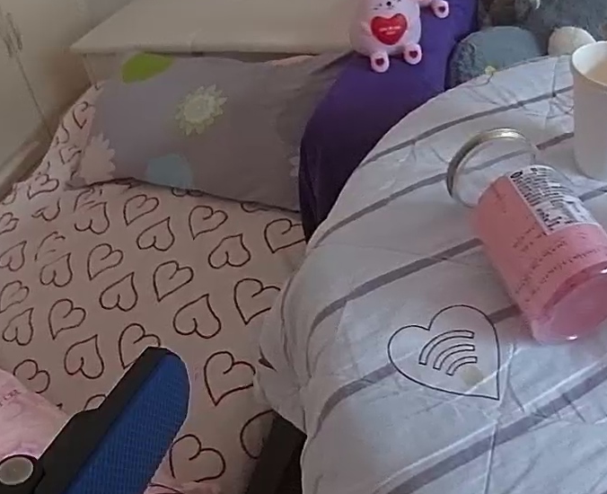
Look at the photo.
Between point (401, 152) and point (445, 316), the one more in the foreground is point (445, 316).
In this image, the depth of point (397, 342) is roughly 32 centimetres.
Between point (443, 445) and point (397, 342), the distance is 7 centimetres.
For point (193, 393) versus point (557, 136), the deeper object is point (193, 393).
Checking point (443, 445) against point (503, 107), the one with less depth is point (443, 445).
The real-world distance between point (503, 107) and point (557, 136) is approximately 6 centimetres.
